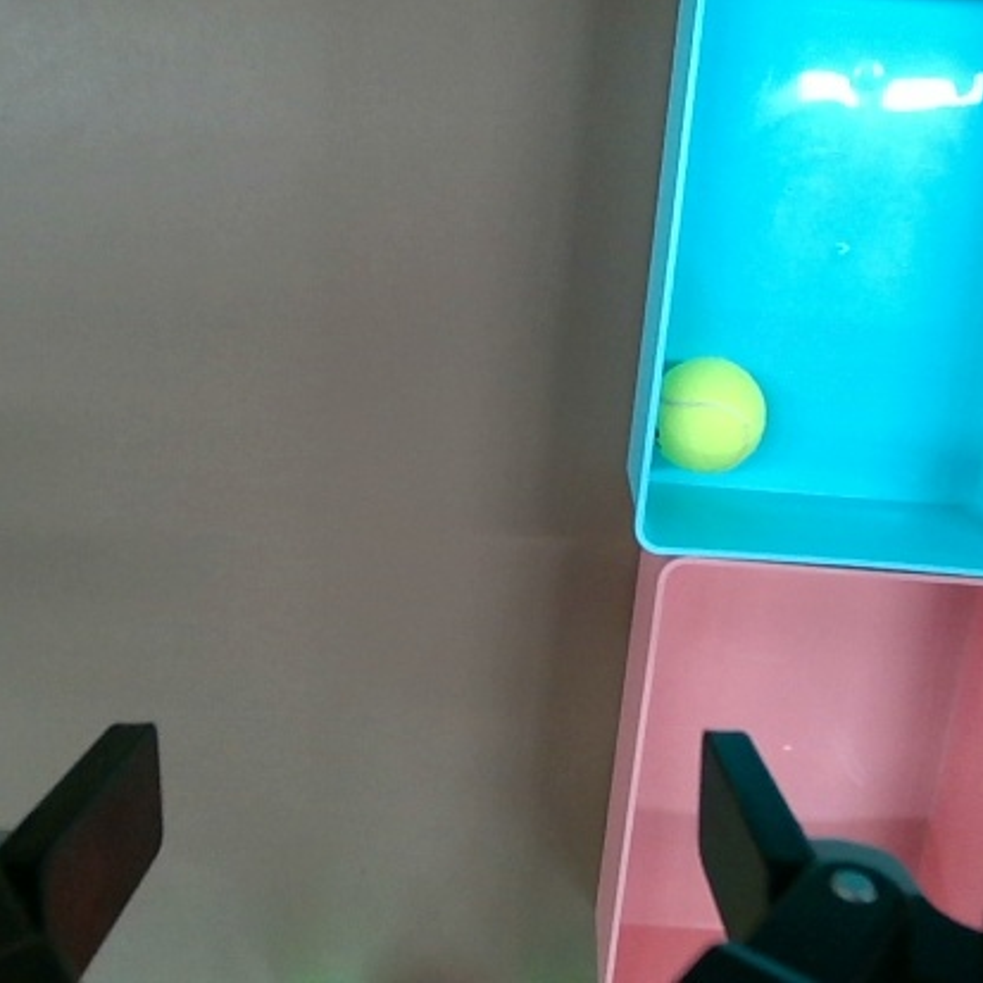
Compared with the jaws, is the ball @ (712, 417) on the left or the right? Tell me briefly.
Easy: right.
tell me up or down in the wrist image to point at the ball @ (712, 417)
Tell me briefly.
Up in the wrist-cam view.
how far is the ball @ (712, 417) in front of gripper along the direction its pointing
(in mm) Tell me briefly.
The ball @ (712, 417) is 341 mm ahead.
